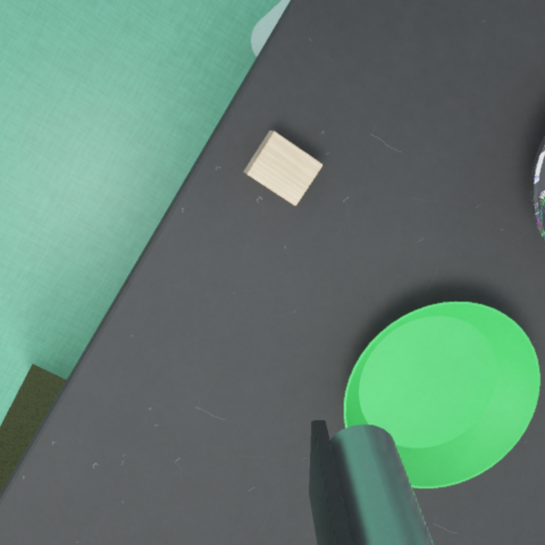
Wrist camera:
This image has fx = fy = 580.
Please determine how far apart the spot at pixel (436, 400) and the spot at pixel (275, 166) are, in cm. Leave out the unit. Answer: 21.2
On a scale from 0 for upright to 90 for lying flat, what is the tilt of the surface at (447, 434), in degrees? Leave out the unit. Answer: 89
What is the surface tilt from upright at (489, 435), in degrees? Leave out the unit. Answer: 37
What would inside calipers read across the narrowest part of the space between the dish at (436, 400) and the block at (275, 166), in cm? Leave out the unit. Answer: 10.0
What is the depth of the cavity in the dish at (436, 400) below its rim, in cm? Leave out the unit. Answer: 2.3
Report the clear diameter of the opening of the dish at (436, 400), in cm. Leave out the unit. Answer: 13.8
